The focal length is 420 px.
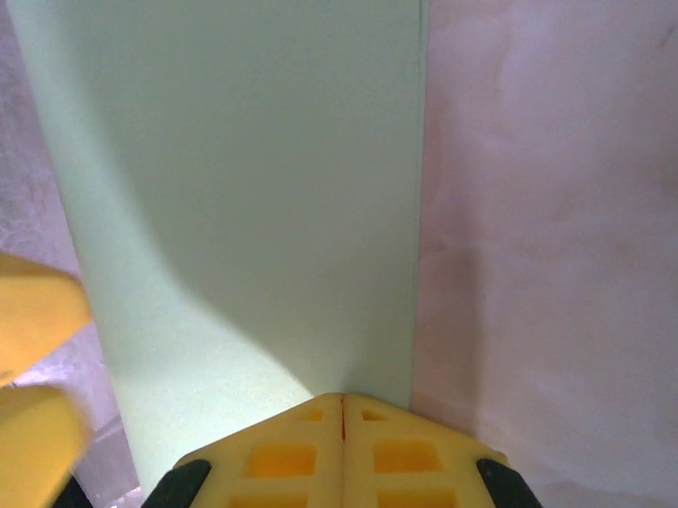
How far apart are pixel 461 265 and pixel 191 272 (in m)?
0.084

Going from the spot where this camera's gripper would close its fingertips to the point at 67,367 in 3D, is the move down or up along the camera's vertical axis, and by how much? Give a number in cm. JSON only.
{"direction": "down", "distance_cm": 3.8}

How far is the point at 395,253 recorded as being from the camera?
7.5 centimetres

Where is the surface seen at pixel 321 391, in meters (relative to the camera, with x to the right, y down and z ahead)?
(-0.004, 0.031, 0.097)

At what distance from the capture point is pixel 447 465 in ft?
0.205

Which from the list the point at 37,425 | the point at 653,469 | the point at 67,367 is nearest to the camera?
the point at 653,469

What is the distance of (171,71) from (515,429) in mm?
111

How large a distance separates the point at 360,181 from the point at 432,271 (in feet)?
0.068

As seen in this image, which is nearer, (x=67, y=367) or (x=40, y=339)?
(x=40, y=339)

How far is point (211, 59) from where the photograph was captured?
3.72 inches

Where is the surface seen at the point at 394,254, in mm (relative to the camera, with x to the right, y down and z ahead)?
(10, -1, 75)

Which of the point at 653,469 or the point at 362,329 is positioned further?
the point at 362,329

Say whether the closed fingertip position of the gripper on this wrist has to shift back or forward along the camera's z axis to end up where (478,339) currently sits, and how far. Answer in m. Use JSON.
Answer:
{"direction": "back", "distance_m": 0.025}

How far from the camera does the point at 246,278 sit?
0.105 metres

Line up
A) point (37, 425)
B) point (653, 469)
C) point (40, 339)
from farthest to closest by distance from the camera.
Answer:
point (40, 339) > point (37, 425) > point (653, 469)

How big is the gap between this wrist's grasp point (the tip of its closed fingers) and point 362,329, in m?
0.023

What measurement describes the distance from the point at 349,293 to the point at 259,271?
27 millimetres

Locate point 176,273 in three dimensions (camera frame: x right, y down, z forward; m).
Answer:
(-0.050, 0.005, 0.128)

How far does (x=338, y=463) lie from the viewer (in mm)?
63

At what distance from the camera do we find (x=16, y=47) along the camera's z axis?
19.8 cm

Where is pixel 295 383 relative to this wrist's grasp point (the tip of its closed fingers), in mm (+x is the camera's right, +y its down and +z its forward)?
(-12, -4, 10)

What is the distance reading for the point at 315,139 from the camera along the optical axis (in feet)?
0.261

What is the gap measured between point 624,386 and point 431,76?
0.051 meters

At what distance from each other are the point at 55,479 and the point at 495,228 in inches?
3.67

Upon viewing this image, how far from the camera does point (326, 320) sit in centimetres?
9.0

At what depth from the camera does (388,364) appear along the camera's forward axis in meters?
0.082
